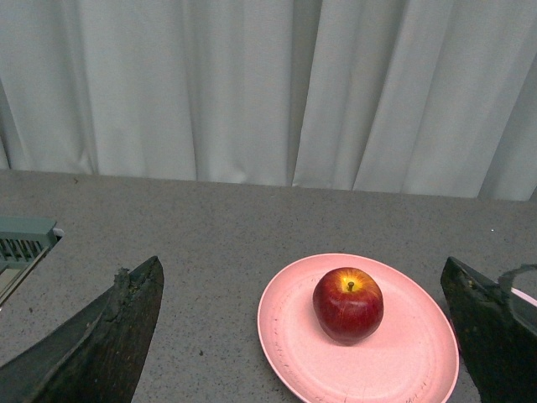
**Question:** What distance is the plate @ <405, 363> from the camera at?
**Answer:** 37.3 centimetres

**Question:** For the apple @ <347, 297>, is its width over 3 centimetres?
**Answer:** yes

**Question:** So how far away from us is the apple @ <347, 297> in this picture?
**Answer:** 35.7 centimetres

